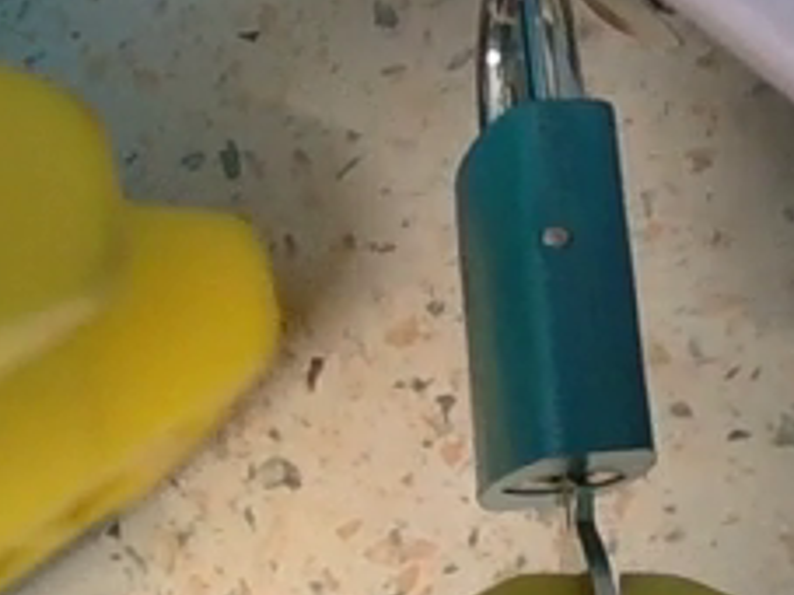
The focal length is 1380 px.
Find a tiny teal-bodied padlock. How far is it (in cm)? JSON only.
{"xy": [554, 330], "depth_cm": 8.7}
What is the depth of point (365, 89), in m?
0.162
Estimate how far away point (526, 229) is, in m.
0.090
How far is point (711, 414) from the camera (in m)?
0.134
